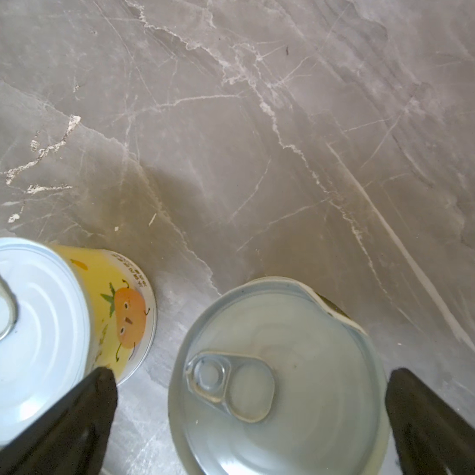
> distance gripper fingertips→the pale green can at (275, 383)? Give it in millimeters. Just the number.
10
